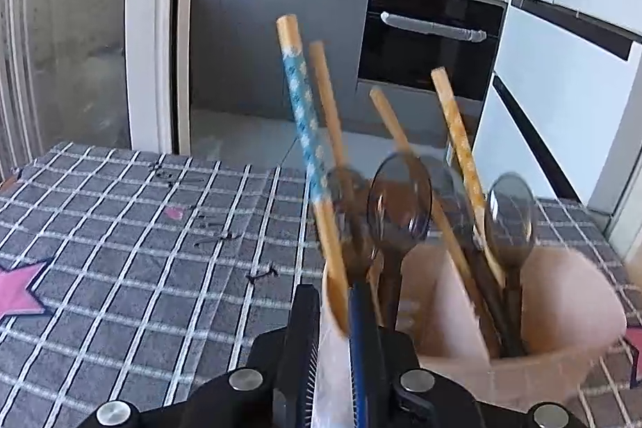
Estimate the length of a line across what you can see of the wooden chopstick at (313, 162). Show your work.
True span ≈ 13.8 cm
Endpoints: (285, 16), (346, 334)
Span in pixels = √((346 − 285)² + (334 − 16)²) = 324 px
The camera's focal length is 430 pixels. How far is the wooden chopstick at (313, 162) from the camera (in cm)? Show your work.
Distance from the camera = focal length × true span ÷ span in pixels = 430 × 13.8 ÷ 324 = 18.3 cm
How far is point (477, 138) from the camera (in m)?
1.443
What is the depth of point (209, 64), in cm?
197.3
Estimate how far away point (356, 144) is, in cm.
193.3
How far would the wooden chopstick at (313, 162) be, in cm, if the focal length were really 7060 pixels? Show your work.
Distance from the camera = focal length × true span ÷ span in pixels = 7060 × 13.8 ÷ 324 = 300.7 cm
